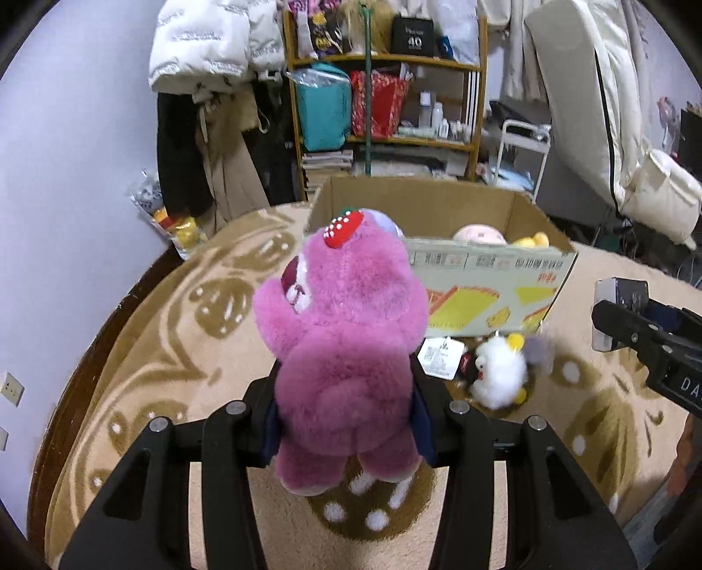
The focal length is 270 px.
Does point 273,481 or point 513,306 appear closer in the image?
point 273,481

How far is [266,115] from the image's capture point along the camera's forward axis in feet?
2.957

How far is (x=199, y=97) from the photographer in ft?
1.971

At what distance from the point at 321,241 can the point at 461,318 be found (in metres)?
0.183

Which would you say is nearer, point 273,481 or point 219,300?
point 273,481

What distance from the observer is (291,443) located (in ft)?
0.265

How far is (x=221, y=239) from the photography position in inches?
17.64

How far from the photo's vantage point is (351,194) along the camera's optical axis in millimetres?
303

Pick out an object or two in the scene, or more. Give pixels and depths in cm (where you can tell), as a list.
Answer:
- wooden shelf (424, 60): 64.7 cm
- pink plush bear (346, 333): 8.9 cm
- white fluffy plush (500, 372): 18.2 cm
- cardboard box (491, 276): 19.7 cm
- wall (66, 175)

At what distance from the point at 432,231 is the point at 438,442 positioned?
298 millimetres

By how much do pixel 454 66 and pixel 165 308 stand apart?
106.9 centimetres

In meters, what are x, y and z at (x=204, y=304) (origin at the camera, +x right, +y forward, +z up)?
(-0.182, 0.312, -0.023)

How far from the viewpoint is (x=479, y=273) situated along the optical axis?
19.6 cm

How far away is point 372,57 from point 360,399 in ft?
3.291

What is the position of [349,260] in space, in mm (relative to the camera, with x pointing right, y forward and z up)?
(1, 93, 9)

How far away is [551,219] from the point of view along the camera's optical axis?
3.817ft

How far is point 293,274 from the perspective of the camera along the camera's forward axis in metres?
0.106

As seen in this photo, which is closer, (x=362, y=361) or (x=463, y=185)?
(x=362, y=361)
